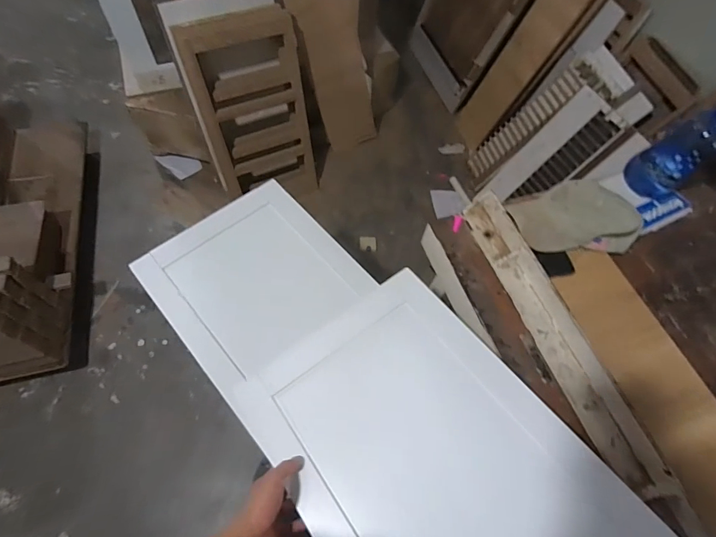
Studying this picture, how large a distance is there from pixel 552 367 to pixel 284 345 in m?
0.499

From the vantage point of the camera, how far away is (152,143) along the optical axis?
1.829 meters

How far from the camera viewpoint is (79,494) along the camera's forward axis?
1281 millimetres

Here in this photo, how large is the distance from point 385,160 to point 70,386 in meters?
1.569

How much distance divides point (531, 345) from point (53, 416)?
1.572 metres

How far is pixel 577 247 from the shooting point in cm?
81.5

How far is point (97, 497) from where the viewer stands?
128.7 centimetres

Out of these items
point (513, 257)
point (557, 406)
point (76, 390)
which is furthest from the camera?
point (76, 390)

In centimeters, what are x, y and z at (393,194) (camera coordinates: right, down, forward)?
(16.7, -34.8, 185.6)

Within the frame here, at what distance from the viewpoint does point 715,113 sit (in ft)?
2.450

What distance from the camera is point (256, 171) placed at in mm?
1792

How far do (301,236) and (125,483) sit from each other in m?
1.063

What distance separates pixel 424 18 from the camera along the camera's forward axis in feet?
7.538

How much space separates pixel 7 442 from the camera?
1.338 m

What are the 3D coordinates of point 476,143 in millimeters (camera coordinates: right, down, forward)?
(607, -641, 2035)

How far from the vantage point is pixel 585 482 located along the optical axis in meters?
0.553

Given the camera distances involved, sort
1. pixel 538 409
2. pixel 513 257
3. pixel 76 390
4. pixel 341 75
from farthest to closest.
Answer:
pixel 341 75 > pixel 76 390 > pixel 513 257 > pixel 538 409

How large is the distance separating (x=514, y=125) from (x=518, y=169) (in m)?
0.252

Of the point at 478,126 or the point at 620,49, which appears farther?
the point at 478,126

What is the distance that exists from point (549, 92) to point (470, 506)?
1705mm

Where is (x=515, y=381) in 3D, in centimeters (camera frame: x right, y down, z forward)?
(24.8, 17.8, 62.8)

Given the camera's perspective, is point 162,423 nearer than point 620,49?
Yes

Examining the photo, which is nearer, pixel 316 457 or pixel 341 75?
pixel 316 457
